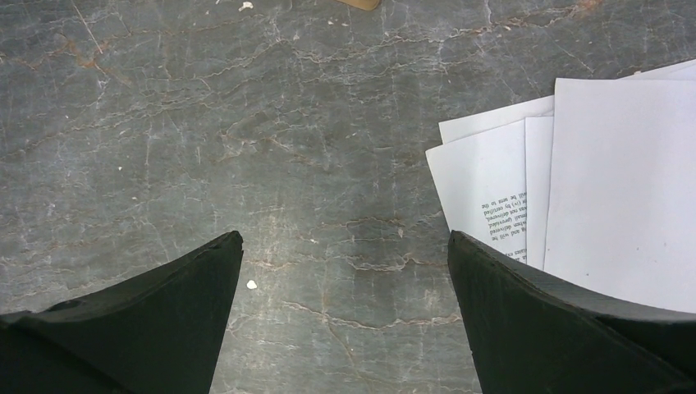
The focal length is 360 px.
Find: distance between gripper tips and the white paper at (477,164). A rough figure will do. 0.13 m
